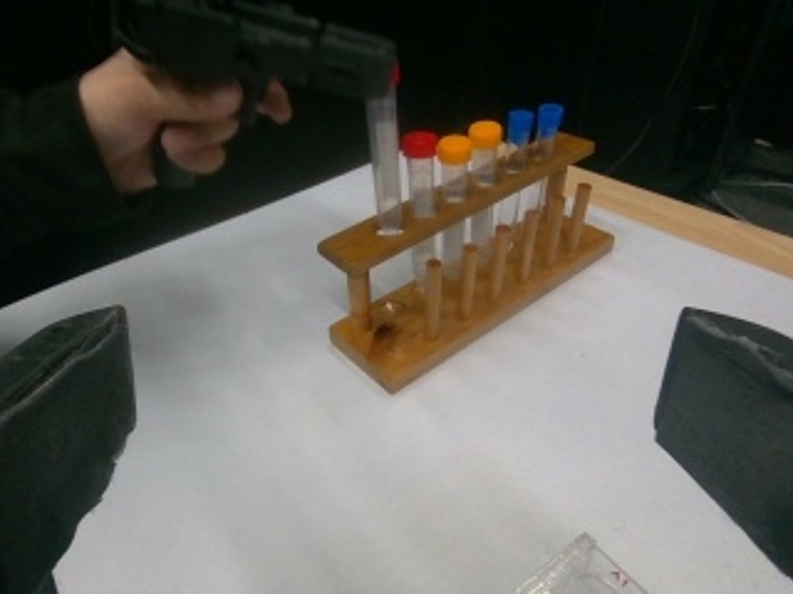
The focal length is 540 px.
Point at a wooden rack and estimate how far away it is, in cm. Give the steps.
Location: (402, 330)
Opposite edges: (329, 329), (585, 210)
Size in pixels = sqrt((585 - 329)^2 + (329 - 210)^2) = 282 px
True size: about 20.7 cm
Distance = focal length * true size / size in pixels = 540 * 20.7 / 282 = 39.6 cm
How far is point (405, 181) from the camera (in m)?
0.56
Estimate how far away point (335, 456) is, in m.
0.31
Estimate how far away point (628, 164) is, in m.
1.52
